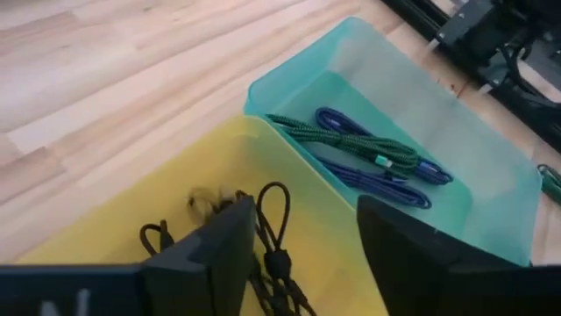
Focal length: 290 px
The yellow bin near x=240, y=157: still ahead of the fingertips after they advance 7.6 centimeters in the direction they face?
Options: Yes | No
Yes

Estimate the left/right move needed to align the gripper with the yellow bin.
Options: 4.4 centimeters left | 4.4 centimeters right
4.4 centimeters left

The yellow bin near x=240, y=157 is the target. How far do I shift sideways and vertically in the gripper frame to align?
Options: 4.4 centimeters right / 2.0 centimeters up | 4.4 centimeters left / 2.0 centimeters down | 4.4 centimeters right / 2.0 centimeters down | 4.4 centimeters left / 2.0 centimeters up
4.4 centimeters left / 2.0 centimeters down

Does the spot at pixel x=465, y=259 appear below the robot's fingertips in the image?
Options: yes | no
yes

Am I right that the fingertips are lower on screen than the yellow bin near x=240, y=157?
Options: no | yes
yes

